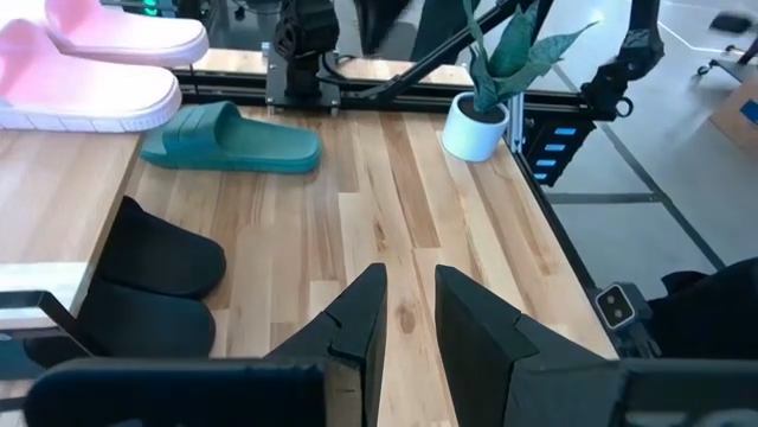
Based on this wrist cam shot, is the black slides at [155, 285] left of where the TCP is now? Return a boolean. True
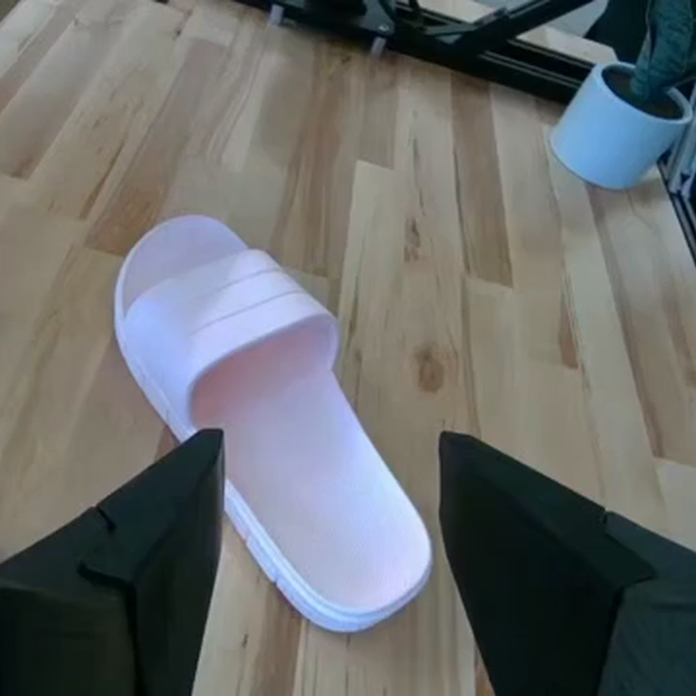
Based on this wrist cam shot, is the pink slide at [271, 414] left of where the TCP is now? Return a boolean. True
